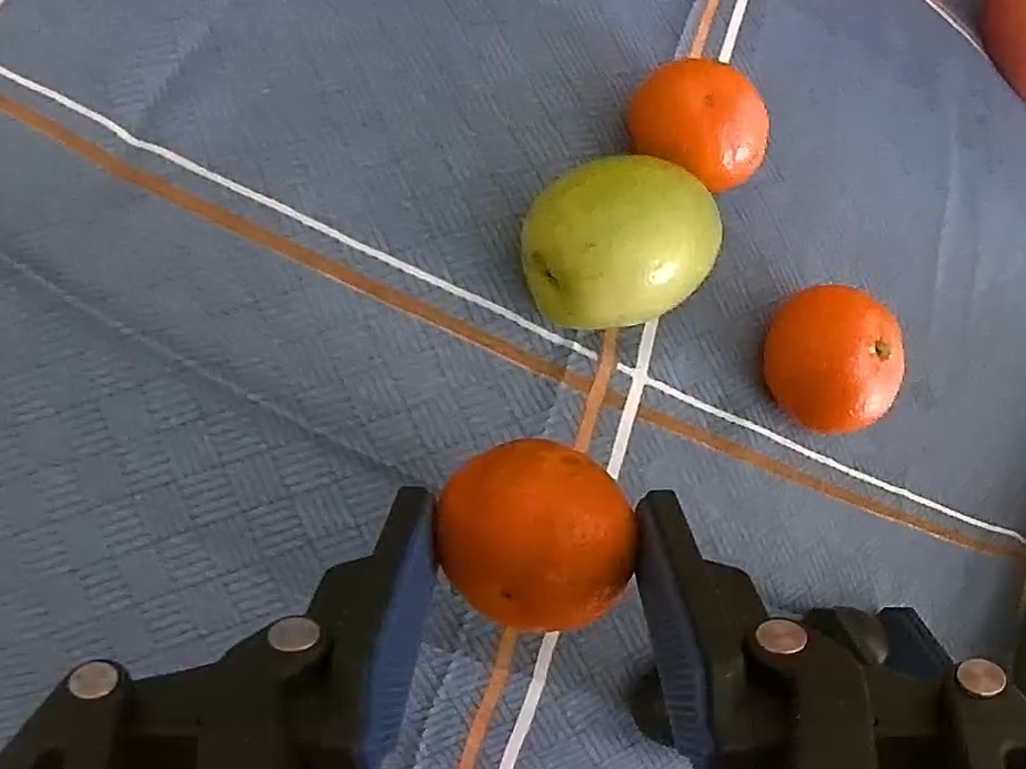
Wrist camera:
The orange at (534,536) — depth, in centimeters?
10.7 centimeters
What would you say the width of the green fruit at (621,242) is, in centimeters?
4.7 centimeters
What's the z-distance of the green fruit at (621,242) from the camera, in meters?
0.135 meters
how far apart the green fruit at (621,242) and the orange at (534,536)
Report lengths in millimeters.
61 millimeters
